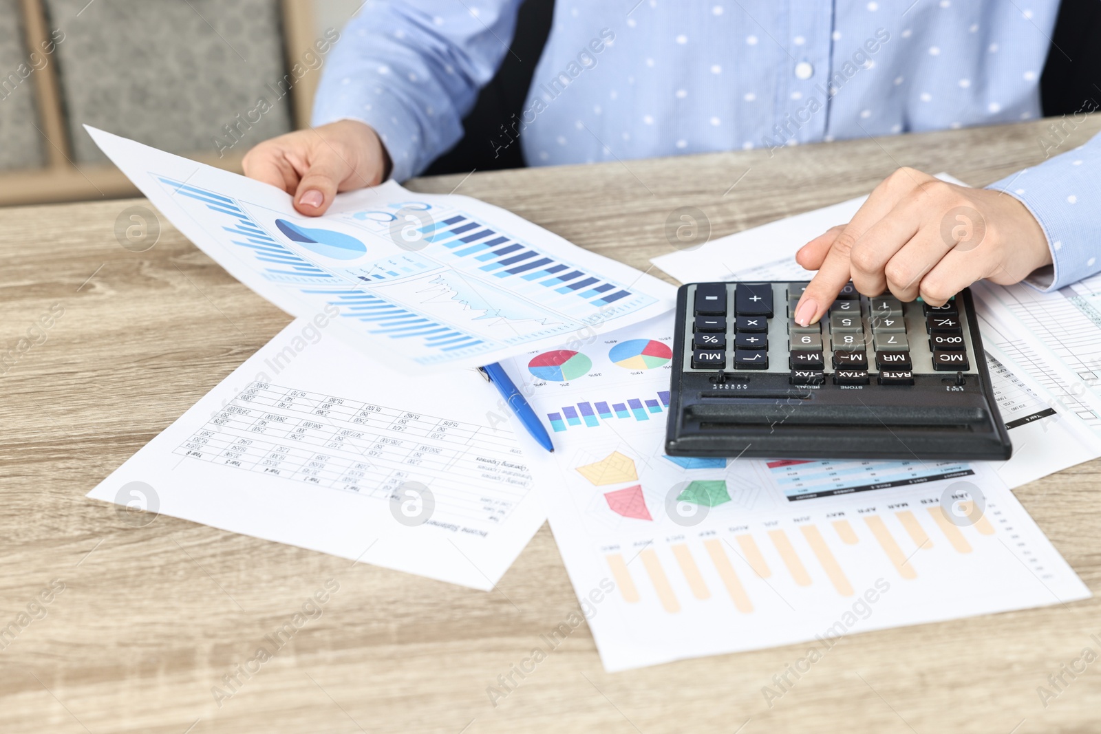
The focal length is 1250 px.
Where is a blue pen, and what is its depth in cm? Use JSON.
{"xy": [517, 404], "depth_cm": 60.2}
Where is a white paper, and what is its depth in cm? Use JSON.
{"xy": [757, 527], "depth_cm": 53.0}
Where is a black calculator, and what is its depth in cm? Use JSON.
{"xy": [830, 378], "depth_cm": 58.2}
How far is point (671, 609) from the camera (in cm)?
50.0
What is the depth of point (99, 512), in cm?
55.9
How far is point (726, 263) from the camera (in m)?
0.727
